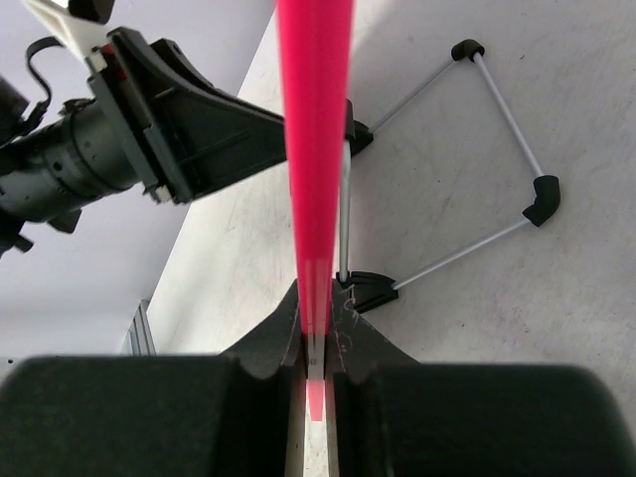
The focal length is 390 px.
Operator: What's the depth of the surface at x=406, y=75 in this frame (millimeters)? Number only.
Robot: 320
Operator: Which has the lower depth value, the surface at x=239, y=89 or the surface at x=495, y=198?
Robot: surface at x=495, y=198
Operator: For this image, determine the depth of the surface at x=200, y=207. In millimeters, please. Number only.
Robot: 694
